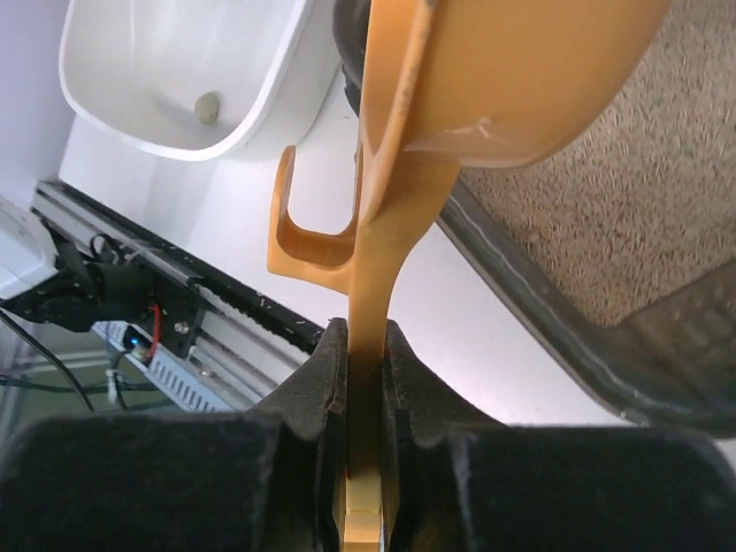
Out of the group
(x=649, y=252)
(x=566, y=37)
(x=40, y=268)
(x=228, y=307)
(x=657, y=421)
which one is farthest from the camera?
(x=228, y=307)

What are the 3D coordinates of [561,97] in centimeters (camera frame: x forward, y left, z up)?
(6.9, -3.0, 2.8)

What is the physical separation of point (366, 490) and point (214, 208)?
1.381 feet

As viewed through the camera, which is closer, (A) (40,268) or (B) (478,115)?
(B) (478,115)

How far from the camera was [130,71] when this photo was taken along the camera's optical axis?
530mm

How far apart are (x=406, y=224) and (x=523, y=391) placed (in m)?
0.263

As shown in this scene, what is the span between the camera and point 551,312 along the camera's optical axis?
0.229m

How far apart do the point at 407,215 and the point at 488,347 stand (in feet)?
0.856

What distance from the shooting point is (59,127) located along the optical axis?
656 millimetres

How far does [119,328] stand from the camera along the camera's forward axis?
54.7 centimetres

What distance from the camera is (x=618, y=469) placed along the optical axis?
3.2 cm

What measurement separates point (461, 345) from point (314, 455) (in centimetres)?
28.9

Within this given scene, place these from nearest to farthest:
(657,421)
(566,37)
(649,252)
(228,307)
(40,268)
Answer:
(566,37) < (657,421) < (649,252) < (40,268) < (228,307)

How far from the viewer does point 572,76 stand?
6.7cm

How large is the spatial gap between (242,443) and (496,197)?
0.295 meters

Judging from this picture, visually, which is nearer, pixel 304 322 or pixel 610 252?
pixel 610 252

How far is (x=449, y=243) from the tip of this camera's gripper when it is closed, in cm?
21.3

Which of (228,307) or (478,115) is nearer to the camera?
(478,115)

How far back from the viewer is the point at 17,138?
62.3 cm

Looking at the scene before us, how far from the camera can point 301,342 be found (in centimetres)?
41.6

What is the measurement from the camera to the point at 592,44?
0.210 feet

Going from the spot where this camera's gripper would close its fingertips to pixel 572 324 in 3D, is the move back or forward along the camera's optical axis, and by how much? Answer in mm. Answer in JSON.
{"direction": "forward", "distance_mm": 75}

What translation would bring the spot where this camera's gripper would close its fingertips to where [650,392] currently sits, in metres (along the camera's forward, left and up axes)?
(0.061, -0.134, -0.039)

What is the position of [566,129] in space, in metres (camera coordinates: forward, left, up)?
(0.073, -0.032, 0.024)

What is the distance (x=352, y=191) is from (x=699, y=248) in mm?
254

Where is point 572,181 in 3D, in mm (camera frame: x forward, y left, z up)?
(291, -130, 62)

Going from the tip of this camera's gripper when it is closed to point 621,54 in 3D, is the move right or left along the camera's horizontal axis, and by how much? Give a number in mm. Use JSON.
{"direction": "right", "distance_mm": 38}
